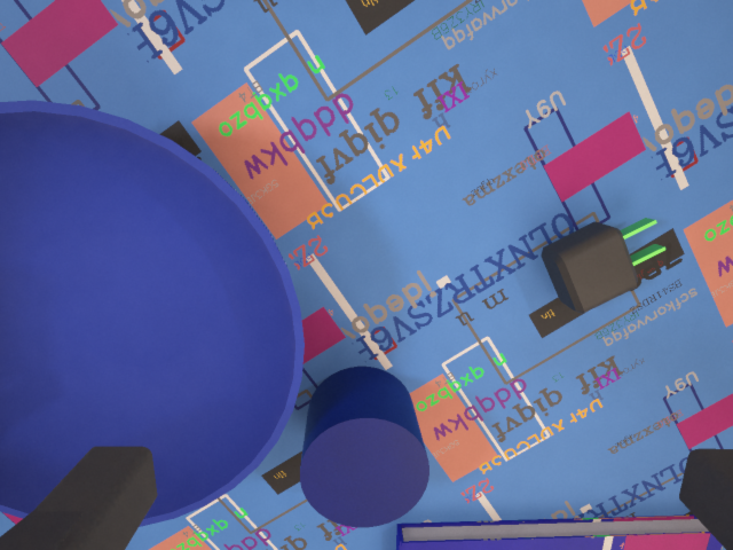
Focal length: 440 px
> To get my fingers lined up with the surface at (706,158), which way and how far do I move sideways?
5.4in right
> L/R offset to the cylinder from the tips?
0.4in left
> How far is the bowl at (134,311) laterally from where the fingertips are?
4.2in left
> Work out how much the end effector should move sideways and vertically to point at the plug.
3.3in right and 0.3in up
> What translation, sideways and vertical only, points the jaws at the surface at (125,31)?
3.8in left and 3.7in up
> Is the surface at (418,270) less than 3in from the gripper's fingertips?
no
